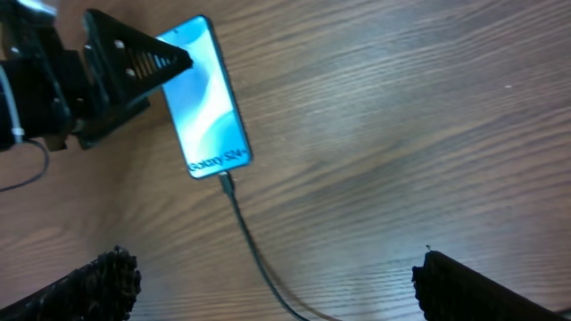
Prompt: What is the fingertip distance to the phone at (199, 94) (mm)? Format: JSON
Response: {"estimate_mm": 246}

